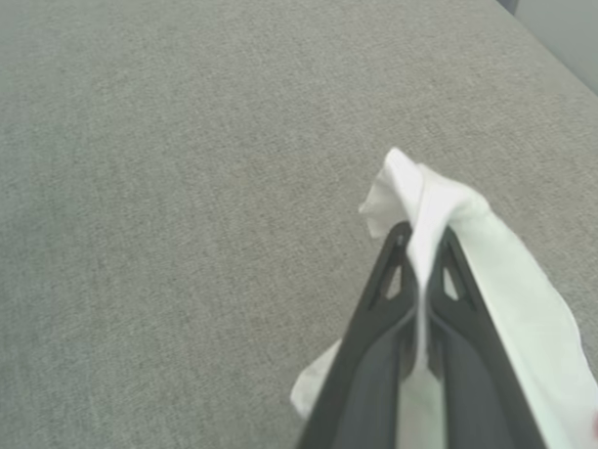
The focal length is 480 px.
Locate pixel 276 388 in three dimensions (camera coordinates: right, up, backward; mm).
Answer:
(-9, -73, -226)

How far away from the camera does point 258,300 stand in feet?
0.815

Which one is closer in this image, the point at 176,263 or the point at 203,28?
the point at 176,263

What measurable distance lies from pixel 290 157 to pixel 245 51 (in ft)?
0.346

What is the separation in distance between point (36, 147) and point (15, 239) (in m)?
0.064

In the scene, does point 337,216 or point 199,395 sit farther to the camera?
point 337,216

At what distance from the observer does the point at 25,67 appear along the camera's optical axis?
1.218 ft

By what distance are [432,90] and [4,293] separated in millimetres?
269

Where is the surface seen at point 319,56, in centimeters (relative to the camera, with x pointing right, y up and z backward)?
(1.4, 11.8, -33.5)

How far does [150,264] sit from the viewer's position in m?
0.270

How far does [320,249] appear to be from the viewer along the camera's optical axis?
25.6 centimetres

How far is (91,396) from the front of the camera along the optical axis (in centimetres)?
24.4

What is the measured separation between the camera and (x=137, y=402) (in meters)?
0.237

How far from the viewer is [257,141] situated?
301 mm

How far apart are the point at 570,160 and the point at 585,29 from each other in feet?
1.226

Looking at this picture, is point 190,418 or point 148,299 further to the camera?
point 148,299

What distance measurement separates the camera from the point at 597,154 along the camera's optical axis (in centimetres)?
27.4
